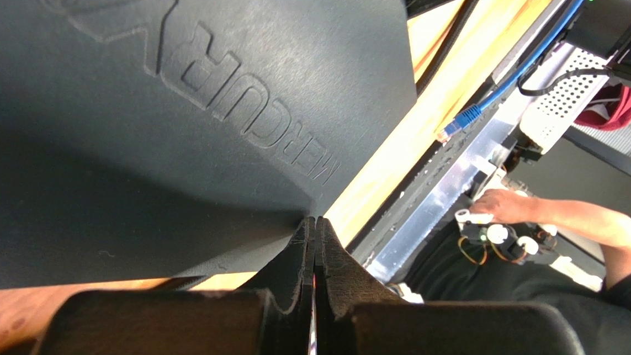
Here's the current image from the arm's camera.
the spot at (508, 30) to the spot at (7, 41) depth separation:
260mm
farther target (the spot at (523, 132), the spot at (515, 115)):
the spot at (523, 132)
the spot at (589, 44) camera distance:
412mm
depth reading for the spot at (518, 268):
831mm
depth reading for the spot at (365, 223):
353mm
